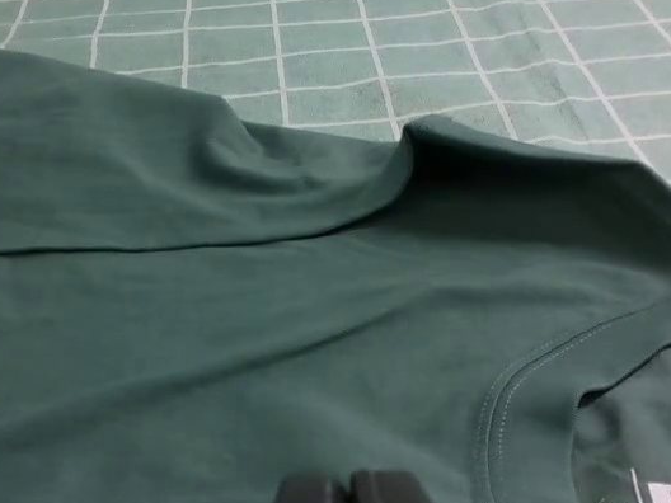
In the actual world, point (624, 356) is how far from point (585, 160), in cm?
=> 8.9
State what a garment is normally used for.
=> A garment is normally worn to cover the body.
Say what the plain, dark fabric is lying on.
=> a surface with a grid of white lines
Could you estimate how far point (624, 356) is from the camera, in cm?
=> 36.1
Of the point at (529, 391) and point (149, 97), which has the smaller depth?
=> point at (529, 391)
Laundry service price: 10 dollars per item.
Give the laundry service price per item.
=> 10 dollars
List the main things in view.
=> dark green garment, grid-lined surface, dark gripper tips
